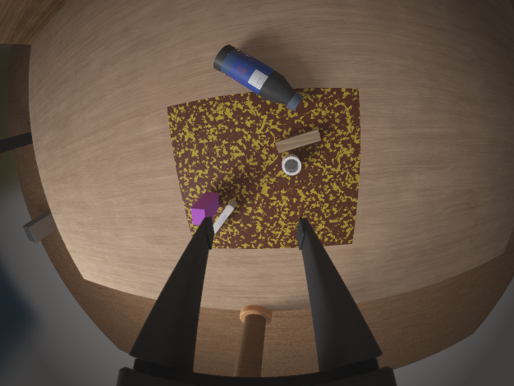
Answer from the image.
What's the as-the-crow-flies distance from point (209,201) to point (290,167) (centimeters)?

15cm

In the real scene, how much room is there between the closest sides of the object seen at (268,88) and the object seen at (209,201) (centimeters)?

19cm

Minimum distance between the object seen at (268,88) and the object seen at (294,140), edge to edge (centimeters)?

4cm

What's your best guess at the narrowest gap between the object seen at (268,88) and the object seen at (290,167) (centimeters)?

7cm

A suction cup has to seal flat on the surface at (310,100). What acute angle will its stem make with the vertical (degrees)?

0 deg

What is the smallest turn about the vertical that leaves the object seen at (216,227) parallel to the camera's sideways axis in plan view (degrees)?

55 deg

